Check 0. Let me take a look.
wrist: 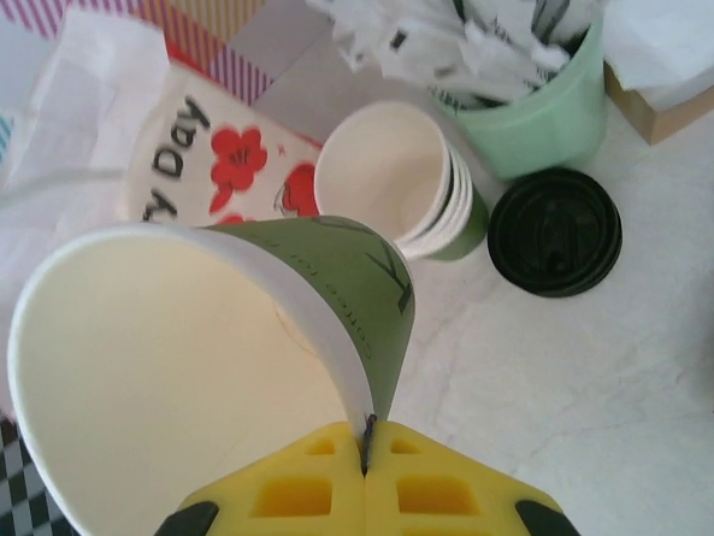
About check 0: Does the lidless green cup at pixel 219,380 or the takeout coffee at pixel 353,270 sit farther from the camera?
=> lidless green cup
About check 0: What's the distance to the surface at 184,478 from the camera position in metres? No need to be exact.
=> 0.13
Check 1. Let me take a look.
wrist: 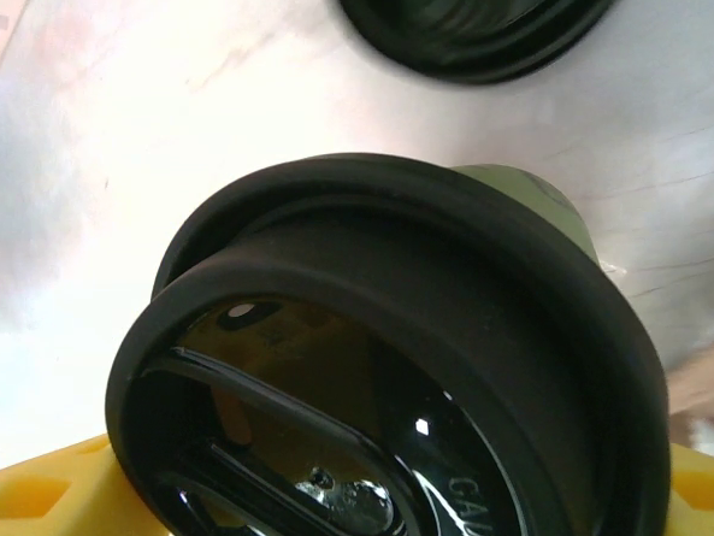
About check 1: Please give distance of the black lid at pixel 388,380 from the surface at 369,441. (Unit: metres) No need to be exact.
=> 0.01
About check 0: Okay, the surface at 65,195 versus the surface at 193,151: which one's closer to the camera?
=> surface at 193,151
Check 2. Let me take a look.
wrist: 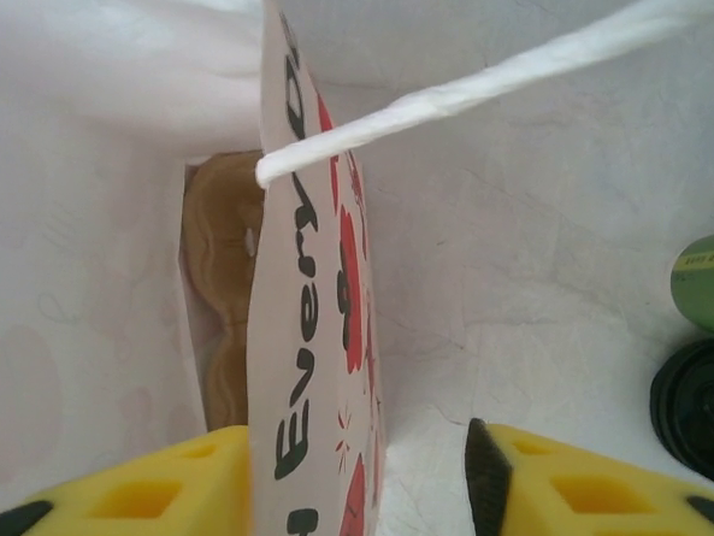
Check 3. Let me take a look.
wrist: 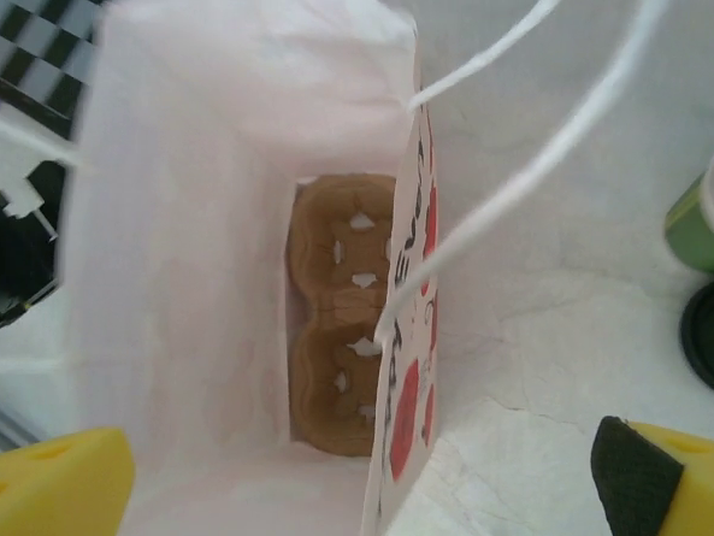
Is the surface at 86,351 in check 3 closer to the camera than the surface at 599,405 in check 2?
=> yes
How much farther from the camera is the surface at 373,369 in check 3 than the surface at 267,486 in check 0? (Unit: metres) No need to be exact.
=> 0.33
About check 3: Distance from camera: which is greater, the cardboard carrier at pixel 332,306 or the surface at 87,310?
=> cardboard carrier at pixel 332,306
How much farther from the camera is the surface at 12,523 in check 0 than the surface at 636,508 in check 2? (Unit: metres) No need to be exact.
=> 0.55
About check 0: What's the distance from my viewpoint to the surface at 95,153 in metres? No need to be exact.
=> 0.32
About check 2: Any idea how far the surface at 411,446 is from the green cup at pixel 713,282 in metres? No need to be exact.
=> 0.22
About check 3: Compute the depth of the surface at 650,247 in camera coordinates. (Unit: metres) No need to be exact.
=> 0.37
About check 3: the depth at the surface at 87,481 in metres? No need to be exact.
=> 0.08
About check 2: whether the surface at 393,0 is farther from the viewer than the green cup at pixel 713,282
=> yes
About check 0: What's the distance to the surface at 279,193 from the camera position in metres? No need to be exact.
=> 0.31
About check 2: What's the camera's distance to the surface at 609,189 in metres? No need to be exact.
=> 0.33
